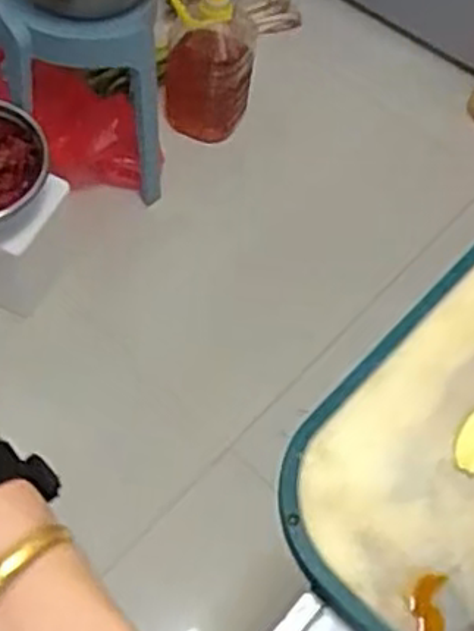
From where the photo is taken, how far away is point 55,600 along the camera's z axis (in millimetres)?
362

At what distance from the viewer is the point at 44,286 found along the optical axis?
5.318 feet

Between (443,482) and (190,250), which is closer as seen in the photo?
(443,482)

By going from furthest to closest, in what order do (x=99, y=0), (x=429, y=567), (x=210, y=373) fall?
1. (x=210, y=373)
2. (x=99, y=0)
3. (x=429, y=567)

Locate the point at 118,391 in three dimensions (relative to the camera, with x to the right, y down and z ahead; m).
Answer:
(-0.207, 0.129, 1.564)

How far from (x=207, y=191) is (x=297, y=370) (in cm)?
42.6

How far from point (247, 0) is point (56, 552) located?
184.9 centimetres

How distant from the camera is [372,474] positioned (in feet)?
2.293

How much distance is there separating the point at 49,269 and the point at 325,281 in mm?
511

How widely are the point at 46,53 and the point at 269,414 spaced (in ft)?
2.320

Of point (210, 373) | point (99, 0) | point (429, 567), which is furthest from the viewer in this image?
point (210, 373)

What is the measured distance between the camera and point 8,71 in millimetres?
1526

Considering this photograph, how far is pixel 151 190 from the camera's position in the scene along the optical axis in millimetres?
1687

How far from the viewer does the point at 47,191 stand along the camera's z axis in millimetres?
1421

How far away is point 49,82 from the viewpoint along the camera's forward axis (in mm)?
1604

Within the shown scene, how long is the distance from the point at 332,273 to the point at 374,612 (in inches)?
42.11

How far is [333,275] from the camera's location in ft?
5.498

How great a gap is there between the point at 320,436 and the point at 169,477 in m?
0.822

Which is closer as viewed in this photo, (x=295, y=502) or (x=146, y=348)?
(x=295, y=502)

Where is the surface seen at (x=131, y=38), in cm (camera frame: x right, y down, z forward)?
(-16.4, -43.2, 134.9)

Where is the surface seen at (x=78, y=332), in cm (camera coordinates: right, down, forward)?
(-28.5, 3.0, 159.8)

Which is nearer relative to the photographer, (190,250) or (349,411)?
(349,411)

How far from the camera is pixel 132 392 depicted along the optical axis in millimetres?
1570
